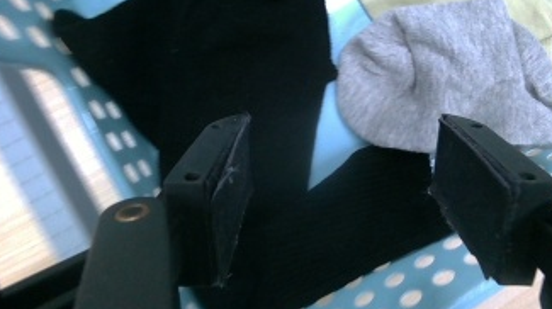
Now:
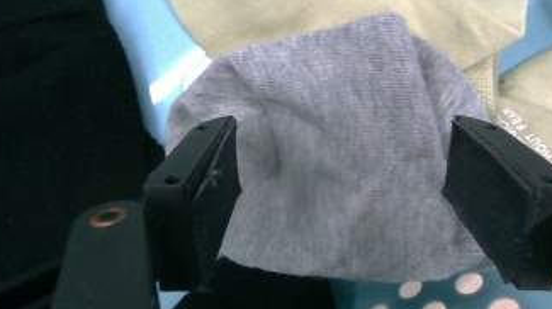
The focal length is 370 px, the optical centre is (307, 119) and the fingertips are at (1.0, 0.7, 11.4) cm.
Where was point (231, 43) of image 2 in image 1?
[385, 8]
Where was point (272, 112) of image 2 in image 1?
[415, 49]
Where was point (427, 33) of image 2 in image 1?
[514, 15]
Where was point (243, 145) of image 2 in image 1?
[392, 71]
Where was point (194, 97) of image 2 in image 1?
[368, 34]
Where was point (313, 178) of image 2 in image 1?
[444, 86]
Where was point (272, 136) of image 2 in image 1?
[413, 64]
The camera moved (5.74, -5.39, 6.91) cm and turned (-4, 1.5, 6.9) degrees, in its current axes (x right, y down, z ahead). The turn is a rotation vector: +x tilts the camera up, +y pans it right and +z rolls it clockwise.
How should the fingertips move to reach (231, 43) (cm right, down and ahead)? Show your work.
Same point in image 1: (385, 8)
Lens distortion: small
With the camera's turn undone = (385, 8) rotated by (4, -1.5, -6.9) degrees = (361, -28)
Disparity in x = 361 − 231 = 130 px
Pixels from centre = 361 − 307 = 54 px
Depth = (focal length × move right − pixels from centre × move ahead) ÷ disparity = (370 × 5.74 − 54 × 6.91) ÷ 130 = (2123.8 − 373.14) ÷ 130 = 1750.66 ÷ 130 = 13.5 cm
Right of the camera = (x − centre x) × depth ÷ focal length = (231 − 307) × 13.5 ÷ 370 = -2.8 cm
Down from the camera = (y − centre y) × depth ÷ focal length = (43 − 119) × 13.5 ÷ 370 = -2.8 cm
From the fingertips = (right, down, depth) − fingertips = (-2.8, -2.8, 13.5) − (1.0, 0.7, 11.4) = (-3.8, -3.5, 2.1) cm
Between the fingers? no
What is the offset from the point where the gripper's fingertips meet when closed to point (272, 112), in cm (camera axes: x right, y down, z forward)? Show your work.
Same point in image 1: (415, 49)
Lens distortion: small
With the camera's turn undone = (415, 49) rotated by (4, -1.5, -6.9) degrees = (396, 10)
Disparity in x = 396 − 272 = 124 px
Pixels from centre = 396 − 307 = 89 px
Depth = (focal length × move right − pixels from centre × move ahead) ÷ disparity = (370 × 5.74 − 89 × 6.91) ÷ 124 = (2123.8 − 614.99) ÷ 124 = 1508.81 ÷ 124 = 12.2 cm
Right of the camera = (x − centre x) × depth ÷ focal length = (272 − 307) × 12.2 ÷ 370 = -1.2 cm
Down from the camera = (y − centre y) × depth ÷ focal length = (112 − 119) × 12.2 ÷ 370 = -0.2 cm
From the fingertips = (right, down, depth) − fingertips = (-1.2, -0.2, 12.2) − (1.0, 0.7, 11.4) = (-2.2, -0.9, 0.8) cm
Between the fingers? maybe
